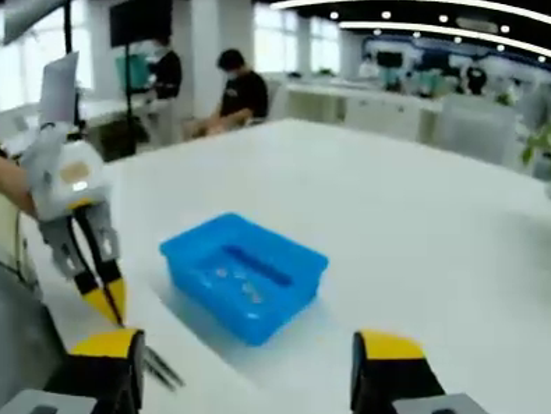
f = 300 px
1. At what distance from the camera does the spot at (159, 50) appear? In mm, please.
Approximately 2264 mm.
2. distance from camera to the spot at (57, 55)? In mm, please.
2622 mm from the camera.
3. Distance of the spot at (380, 318) from the lens? In mm, please.
Roughly 309 mm.
4. Which is nearer to the camera, would you say: the spot at (2, 176) or the spot at (130, 161)?
The nearer one is the spot at (2, 176).
5. For this image, determine the depth of the spot at (45, 229). In mm, please.
Roughly 221 mm.
6. What distance is there between the spot at (380, 318) and the spot at (130, 161)? In mm, please.
It comes to 789 mm.
